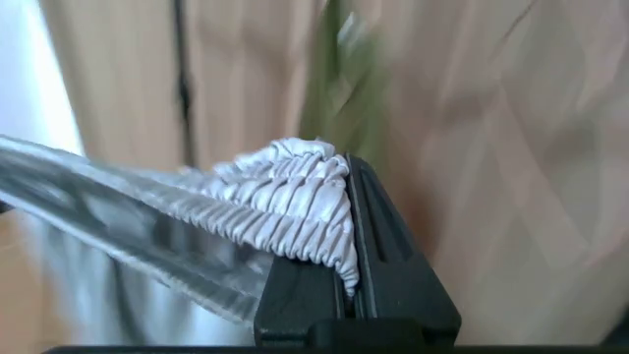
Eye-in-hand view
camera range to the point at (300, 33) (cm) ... 59.5
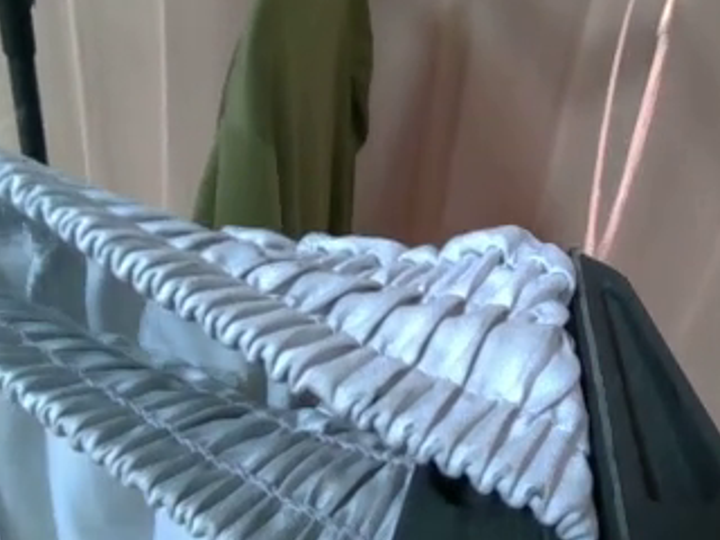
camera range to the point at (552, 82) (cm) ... 61.7
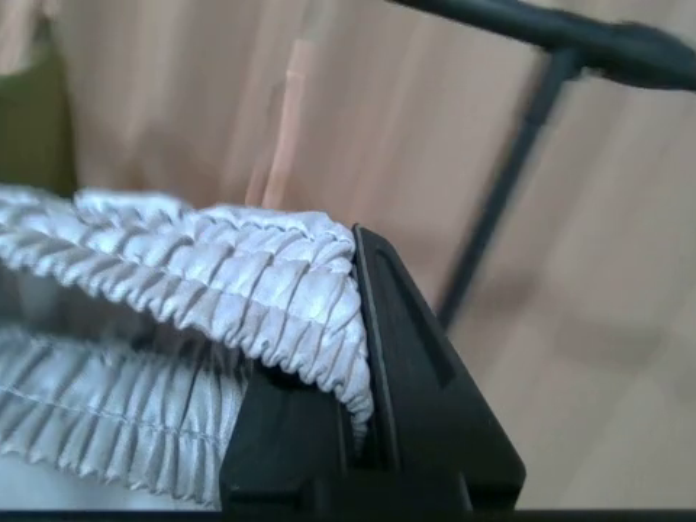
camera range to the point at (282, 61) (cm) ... 52.3
